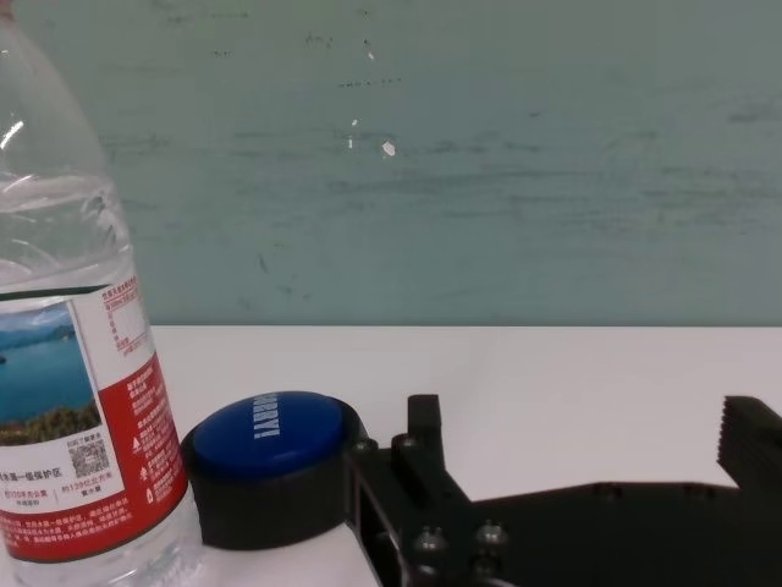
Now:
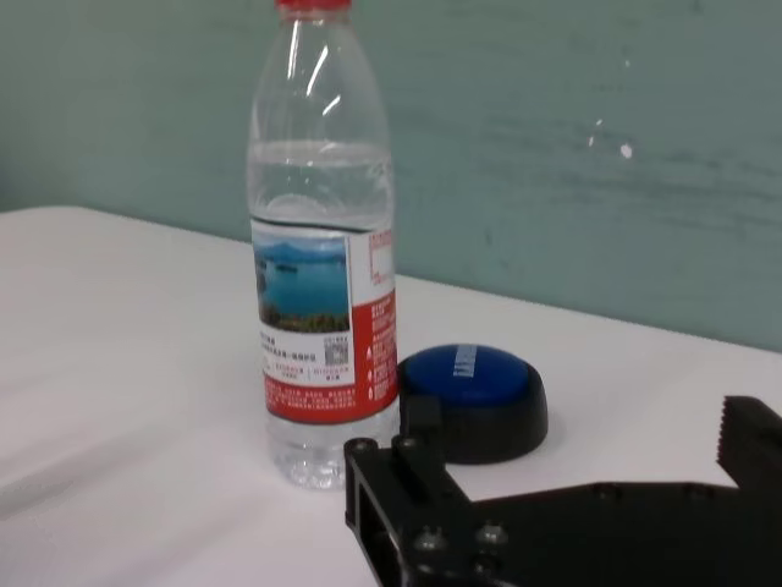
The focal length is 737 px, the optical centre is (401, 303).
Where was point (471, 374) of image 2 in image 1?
[276, 431]
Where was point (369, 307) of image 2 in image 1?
[123, 386]
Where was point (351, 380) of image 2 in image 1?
[118, 487]
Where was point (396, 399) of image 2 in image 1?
[188, 490]
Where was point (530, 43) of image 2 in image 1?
[263, 46]
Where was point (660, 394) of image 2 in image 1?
[480, 397]
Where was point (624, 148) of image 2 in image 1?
[387, 146]
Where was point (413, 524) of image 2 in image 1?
on the gripper
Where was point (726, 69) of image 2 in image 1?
[470, 49]
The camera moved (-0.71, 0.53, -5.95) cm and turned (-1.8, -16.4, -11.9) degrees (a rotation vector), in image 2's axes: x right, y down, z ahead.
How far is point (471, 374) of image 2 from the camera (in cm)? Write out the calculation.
Match in image 1: (276, 431)
Lens distortion: small
With the camera's turn undone = (276, 431) rotated by (1.8, 16.4, 11.9) degrees = (466, 400)
Shift in y = 400 - 374 = 26 px
Pixels from centre = 400 - 303 = 97 px
Depth = (focal length * move down - pixels from centre * move ahead) / shift = (737 * 0.53 - 97 * (-5.95)) / 26 = (390.61 - (-577.15)) / 26 = 967.76 / 26 = 37.2 cm
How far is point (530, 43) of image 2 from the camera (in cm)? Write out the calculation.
Match in image 1: (263, 46)
Lens distortion: small
With the camera's turn undone = (263, 46) rotated by (1.8, 16.4, 11.9) degrees = (533, 19)
Shift in y = 19 - 43 = -24 px
Pixels from centre = 19 - 303 = -284 px
Depth = (focal length * move down - pixels from centre * move ahead) / shift = (737 * 0.53 - (-284) * (-5.95)) / (-24) = (390.61 - 1689.8) / (-24) = -1299.19 / (-24) = 54.1 cm
